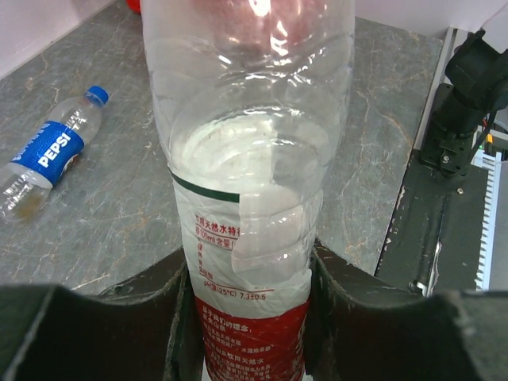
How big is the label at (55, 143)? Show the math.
True size ≈ 7.2 cm
Endpoints: (34, 170), (68, 128)
Size in pixels = √((68 - 34)² + (170 - 128)²) = 54 px
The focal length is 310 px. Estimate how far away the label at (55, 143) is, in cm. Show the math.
Distance from the camera = focal length · true size / size in pixels = 310 · 7.2 / 54 = 41.3 cm
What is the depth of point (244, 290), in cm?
7.7
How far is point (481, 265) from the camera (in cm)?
38.8
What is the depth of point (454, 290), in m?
0.370
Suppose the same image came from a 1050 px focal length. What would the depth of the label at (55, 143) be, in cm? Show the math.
Distance from the camera = focal length · true size / size in pixels = 1050 · 7.2 / 54 = 140.0 cm
